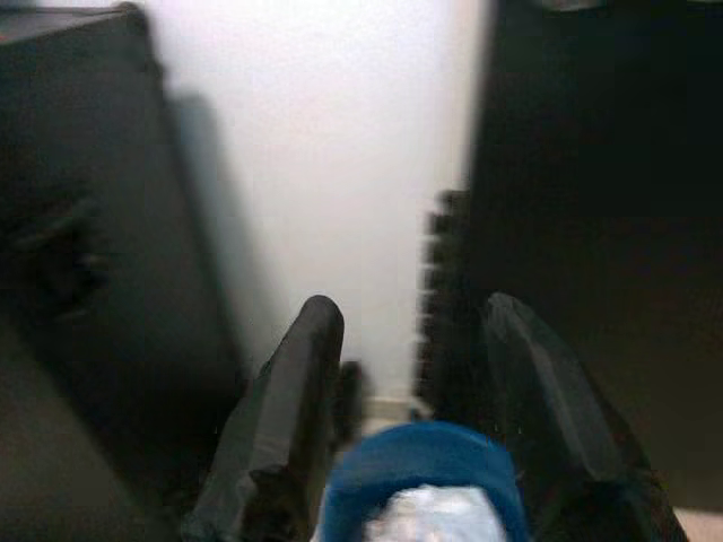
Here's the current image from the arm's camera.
Input: By how much does the camera's distance to pixel (323, 194) exceed its distance to pixel (55, 299) (centimetres)? No need to be exact.
Output: 23 cm
Input: what depth is pixel (303, 69) at
Measure in centimetres. No need to be exact.
Output: 54 cm
Input: From this vantage point, how far off is pixel (494, 352) (centimetres)? No need to be exact.
Output: 9 cm
Input: So how much further back is pixel (465, 194) than pixel (506, 87), then (centimetres)? No need to be exact.
Output: 7 cm
Input: Work out how far pixel (220, 143) is from the camera's viewpoint. Measure in centimetres. No need to be exact.
Output: 61 cm
